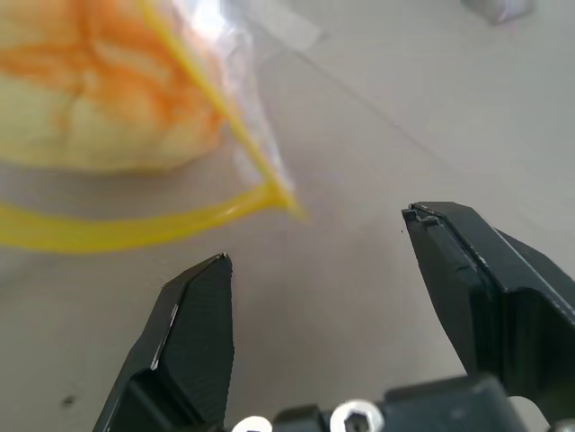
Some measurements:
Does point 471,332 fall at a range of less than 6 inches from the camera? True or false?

True.

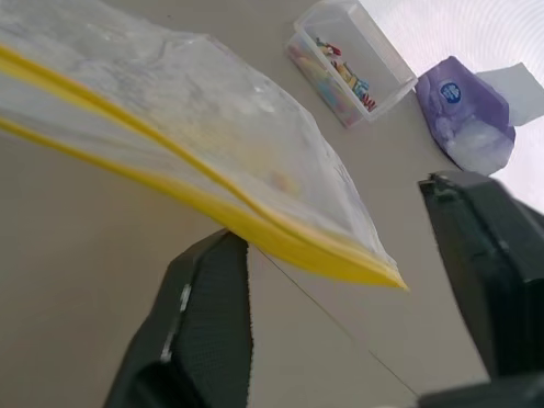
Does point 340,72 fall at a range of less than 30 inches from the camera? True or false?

True.

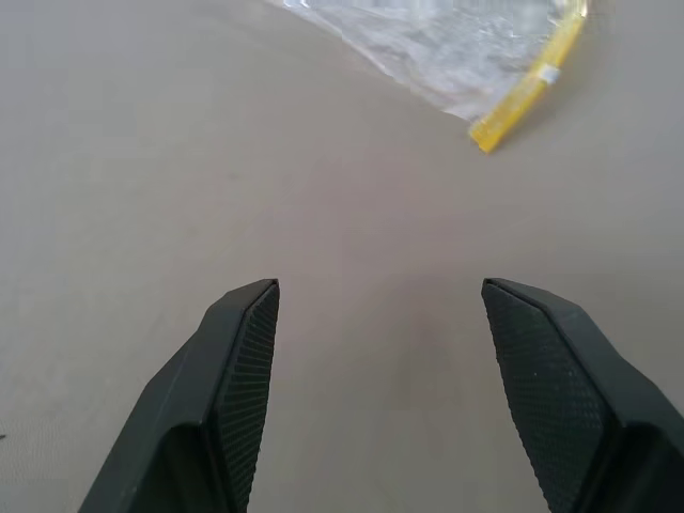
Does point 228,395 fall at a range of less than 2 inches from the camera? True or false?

False.

